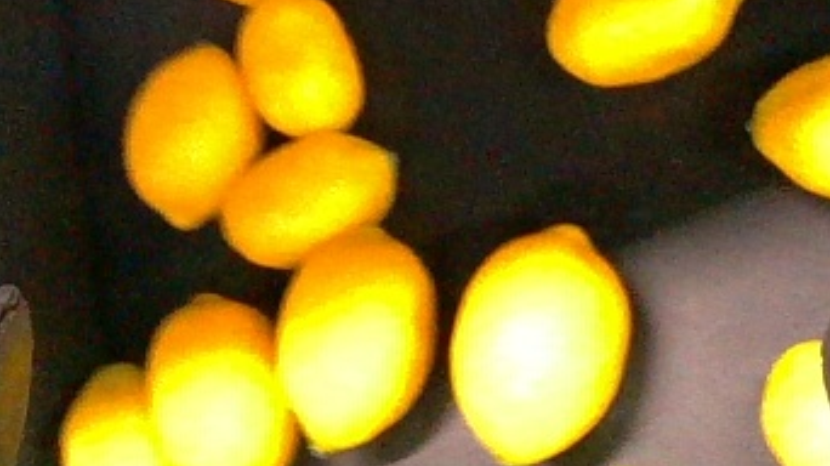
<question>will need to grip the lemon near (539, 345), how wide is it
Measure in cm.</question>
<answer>Approximately 7.9 cm.</answer>
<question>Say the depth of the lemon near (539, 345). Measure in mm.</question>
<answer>Approximately 357 mm.</answer>
